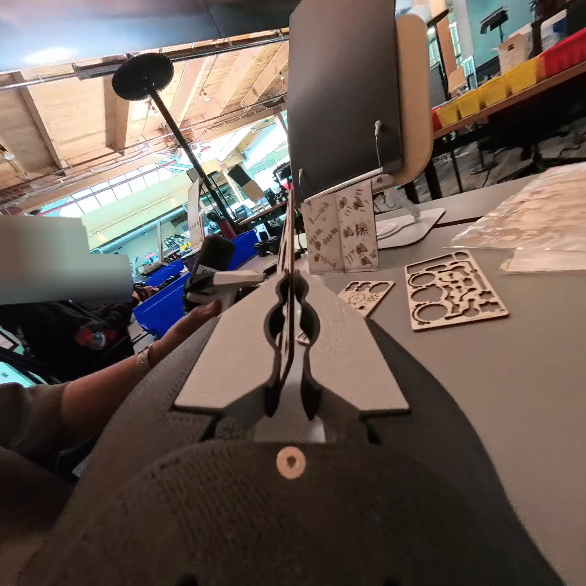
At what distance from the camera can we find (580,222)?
307mm

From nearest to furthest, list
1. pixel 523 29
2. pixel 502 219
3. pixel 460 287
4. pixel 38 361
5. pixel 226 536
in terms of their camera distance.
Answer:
pixel 226 536, pixel 460 287, pixel 502 219, pixel 38 361, pixel 523 29

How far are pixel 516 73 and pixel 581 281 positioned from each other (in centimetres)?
155.5

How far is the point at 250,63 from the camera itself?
4.913 metres

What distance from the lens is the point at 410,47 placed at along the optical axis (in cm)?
36.4

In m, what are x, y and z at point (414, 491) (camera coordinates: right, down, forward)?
(0.023, 0.037, 0.046)

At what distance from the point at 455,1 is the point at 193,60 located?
15.402ft

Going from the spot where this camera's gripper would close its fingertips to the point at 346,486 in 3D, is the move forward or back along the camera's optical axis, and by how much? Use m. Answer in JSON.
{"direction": "back", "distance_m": 0.106}

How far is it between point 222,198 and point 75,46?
2560 mm

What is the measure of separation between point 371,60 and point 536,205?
354 mm

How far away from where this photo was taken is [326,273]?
1.813 ft

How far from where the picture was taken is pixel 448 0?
14.546 ft

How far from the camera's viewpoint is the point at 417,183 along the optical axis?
10.868 ft

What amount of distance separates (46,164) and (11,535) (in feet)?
23.057

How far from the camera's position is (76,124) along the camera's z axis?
424.4cm

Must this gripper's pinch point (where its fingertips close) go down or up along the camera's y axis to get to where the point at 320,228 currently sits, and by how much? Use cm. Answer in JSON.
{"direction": "up", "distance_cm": 12.7}

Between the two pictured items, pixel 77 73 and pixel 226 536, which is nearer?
pixel 226 536

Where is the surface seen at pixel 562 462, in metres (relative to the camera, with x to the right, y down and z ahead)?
(0.160, 0.101, 0.146)

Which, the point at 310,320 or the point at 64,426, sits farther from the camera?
the point at 64,426

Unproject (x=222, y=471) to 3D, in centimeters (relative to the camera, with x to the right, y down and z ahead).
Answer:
(-1.4, 3.5, 4.9)

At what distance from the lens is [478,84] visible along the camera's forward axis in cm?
302.7

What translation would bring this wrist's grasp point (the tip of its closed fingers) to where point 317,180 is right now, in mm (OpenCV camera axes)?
(54, -237, 397)

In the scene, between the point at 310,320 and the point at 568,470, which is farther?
the point at 568,470

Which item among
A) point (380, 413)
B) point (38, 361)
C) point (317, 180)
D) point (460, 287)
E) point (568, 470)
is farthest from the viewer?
point (38, 361)

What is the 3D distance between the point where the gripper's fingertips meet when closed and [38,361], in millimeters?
1492

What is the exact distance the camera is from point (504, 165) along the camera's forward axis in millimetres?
2421

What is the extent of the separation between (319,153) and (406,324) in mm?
418
